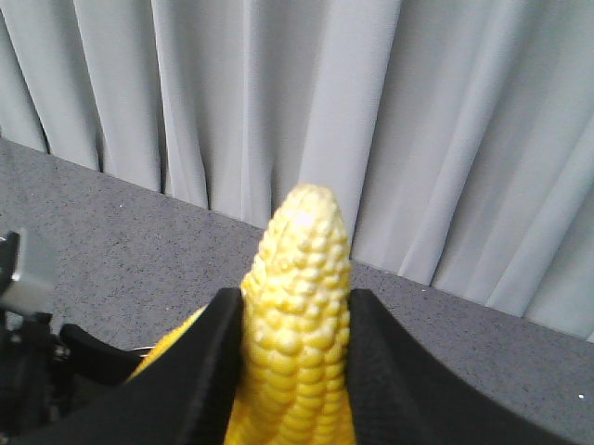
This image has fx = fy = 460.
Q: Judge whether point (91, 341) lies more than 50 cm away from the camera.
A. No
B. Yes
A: A. No
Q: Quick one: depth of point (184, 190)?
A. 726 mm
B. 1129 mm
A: A. 726 mm
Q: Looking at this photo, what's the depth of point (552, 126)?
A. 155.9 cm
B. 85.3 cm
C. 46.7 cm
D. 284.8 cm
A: C. 46.7 cm
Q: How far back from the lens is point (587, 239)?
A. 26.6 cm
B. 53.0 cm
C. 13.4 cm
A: B. 53.0 cm
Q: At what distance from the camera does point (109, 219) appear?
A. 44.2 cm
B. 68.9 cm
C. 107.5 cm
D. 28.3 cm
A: B. 68.9 cm
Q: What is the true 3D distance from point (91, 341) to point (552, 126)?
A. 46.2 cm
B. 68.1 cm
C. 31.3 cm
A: A. 46.2 cm
